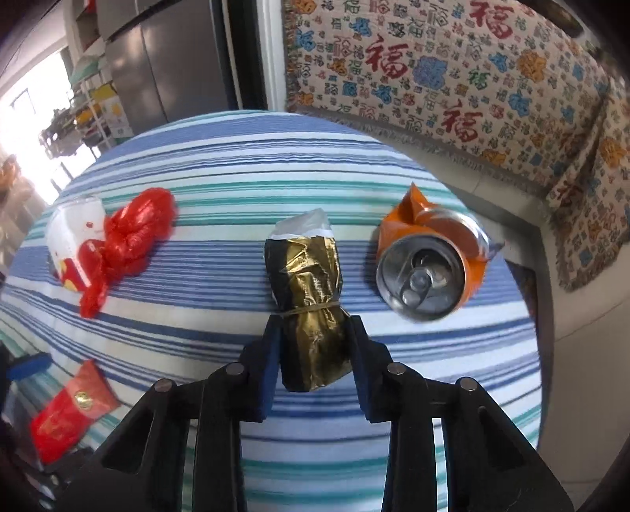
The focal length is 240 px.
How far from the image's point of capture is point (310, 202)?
169 millimetres

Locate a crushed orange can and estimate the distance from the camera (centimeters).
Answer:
(429, 260), 11.0 centimeters

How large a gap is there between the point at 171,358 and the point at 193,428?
39mm

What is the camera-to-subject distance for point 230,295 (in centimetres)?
12.9

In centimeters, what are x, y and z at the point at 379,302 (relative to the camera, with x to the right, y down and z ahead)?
(3.6, 2.3, 12.8)

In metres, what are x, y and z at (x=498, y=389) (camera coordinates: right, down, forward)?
(0.108, 0.076, 0.096)

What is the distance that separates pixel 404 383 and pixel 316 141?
21.4 cm

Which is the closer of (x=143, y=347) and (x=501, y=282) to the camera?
(x=143, y=347)

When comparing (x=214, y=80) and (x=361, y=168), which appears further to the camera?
(x=214, y=80)

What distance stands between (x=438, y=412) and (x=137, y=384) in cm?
14.4

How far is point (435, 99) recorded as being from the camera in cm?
49.1

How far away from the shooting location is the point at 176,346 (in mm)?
111

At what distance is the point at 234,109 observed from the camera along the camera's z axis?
705mm

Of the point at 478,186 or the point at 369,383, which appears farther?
the point at 478,186

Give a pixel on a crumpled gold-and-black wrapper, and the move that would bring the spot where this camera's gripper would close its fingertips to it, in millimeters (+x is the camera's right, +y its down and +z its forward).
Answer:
[307,284], offset (-4, -26, -25)

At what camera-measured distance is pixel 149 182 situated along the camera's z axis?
0.614 feet

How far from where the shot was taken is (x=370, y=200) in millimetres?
171

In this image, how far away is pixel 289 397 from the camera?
101 millimetres

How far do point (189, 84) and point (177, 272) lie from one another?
92.8 centimetres
